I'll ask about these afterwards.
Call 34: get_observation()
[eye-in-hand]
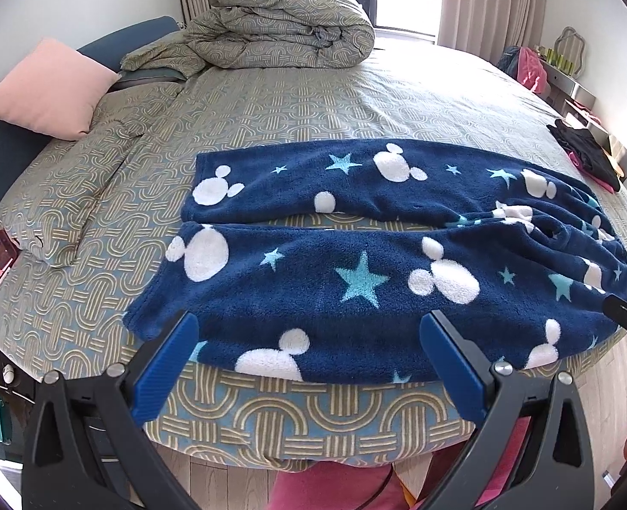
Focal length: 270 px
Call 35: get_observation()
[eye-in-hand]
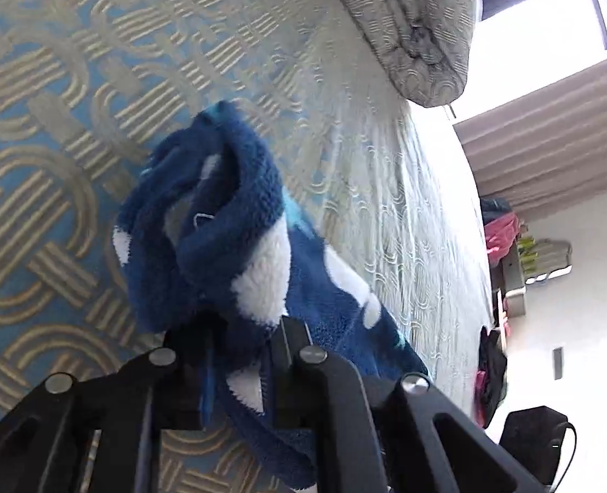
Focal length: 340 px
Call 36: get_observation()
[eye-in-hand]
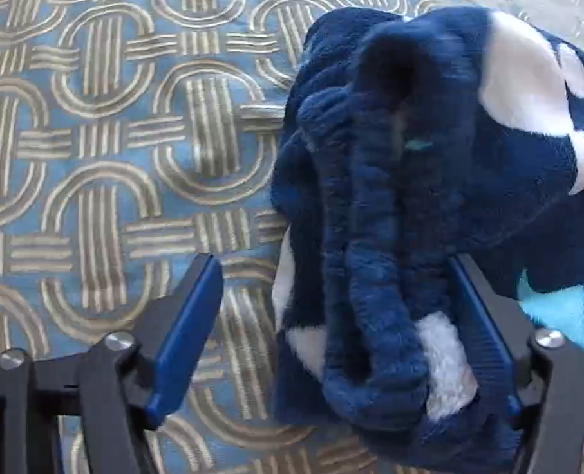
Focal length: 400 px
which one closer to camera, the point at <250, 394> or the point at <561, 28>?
I'd say the point at <250, 394>.
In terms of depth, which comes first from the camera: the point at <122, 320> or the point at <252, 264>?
It looks like the point at <122, 320> is nearer.
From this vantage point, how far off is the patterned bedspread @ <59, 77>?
Maybe 0.192 m.
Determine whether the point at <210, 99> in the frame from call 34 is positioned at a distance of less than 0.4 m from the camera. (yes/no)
no
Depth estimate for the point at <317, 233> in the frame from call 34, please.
Close to 0.276 m.
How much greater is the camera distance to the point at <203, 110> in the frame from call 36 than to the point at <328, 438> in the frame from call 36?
by 0.034 m
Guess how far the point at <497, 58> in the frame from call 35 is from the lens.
Approximately 2.043 m.
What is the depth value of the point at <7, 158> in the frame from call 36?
Roughly 0.174 m.
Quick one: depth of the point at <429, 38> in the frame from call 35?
About 0.657 m from the camera.
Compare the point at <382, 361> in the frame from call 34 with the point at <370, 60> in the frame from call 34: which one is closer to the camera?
Going with the point at <382, 361> in the frame from call 34.
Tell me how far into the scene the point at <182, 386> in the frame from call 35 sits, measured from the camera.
I'd say 0.072 m.
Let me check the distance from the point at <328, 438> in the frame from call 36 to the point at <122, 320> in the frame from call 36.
About 0.108 m, straight-line.
